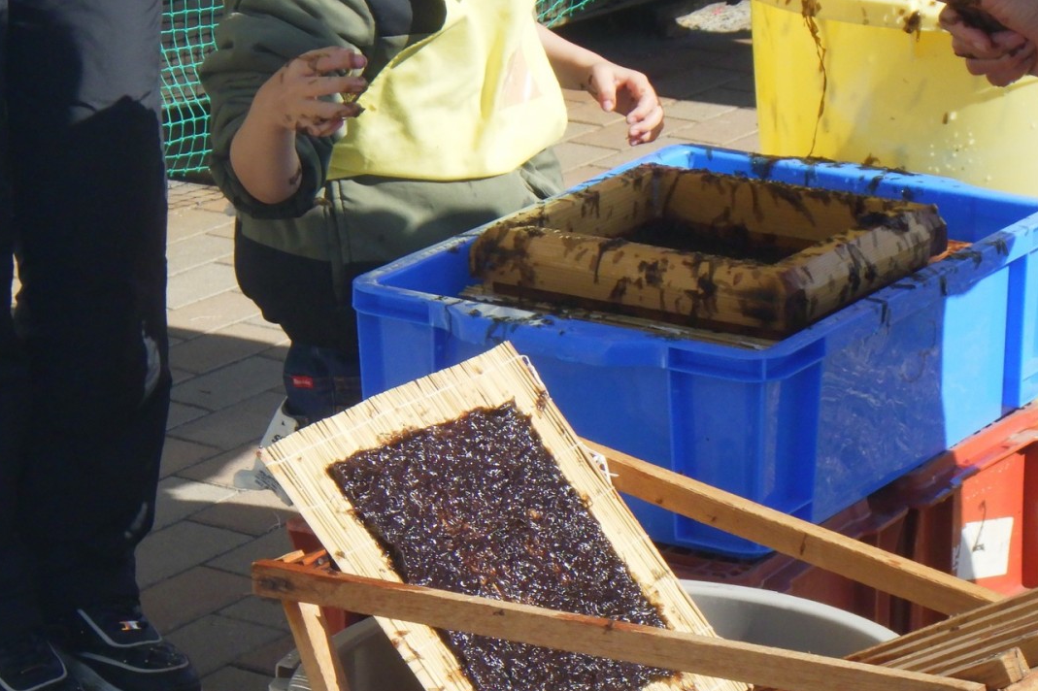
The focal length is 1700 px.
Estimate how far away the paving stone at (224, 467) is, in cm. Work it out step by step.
Edges: (192, 478), (258, 450)
Physical size ≈ 17.0 cm
Size in the image = √((258 − 192)² + (478 − 450)²) = 72 px
Depth = focal length × physical size / size in the image = 1700 × 17.0 / 72 = 401.4 cm
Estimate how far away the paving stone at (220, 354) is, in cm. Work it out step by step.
Edges: (171, 350), (282, 360)
Physical size ≈ 30.9 cm
Size in the image = √((282 − 171)² + (360 − 350)²) = 111 px
Depth = focal length × physical size / size in the image = 1700 × 30.9 / 111 = 473.2 cm
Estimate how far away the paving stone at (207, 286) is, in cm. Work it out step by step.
Edges: (167, 294), (234, 276)
Physical size ≈ 21.0 cm
Size in the image = √((234 − 167)² + (294 − 276)²) = 69 px
Depth = focal length × physical size / size in the image = 1700 × 21.0 / 69 = 517.4 cm
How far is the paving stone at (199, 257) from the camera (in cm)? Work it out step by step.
Edges: (168, 261), (232, 247)
Physical size ≈ 20.7 cm
Size in the image = √((232 − 168)² + (261 − 247)²) = 66 px
Depth = focal length × physical size / size in the image = 1700 × 20.7 / 66 = 533.2 cm
